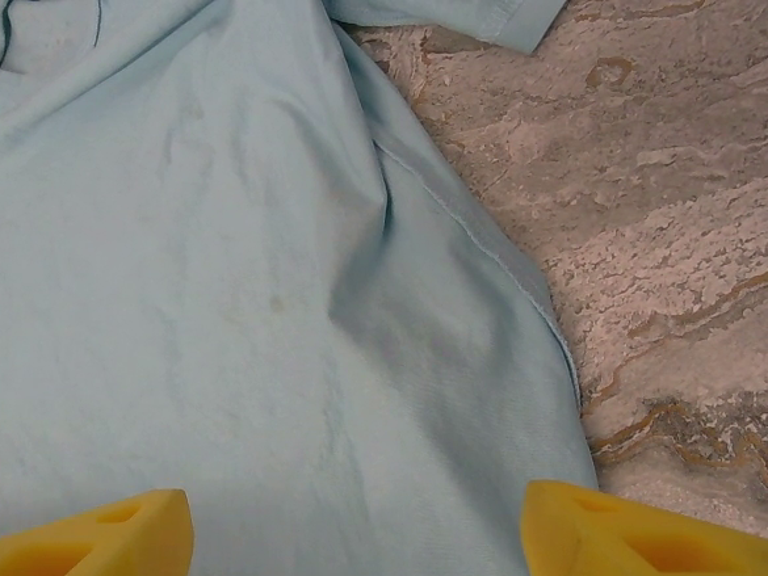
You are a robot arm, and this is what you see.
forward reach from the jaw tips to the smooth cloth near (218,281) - 17.3 cm
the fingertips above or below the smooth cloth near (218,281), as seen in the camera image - below
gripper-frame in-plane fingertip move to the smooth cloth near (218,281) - 6.7 cm to the left, then 2.3 cm down
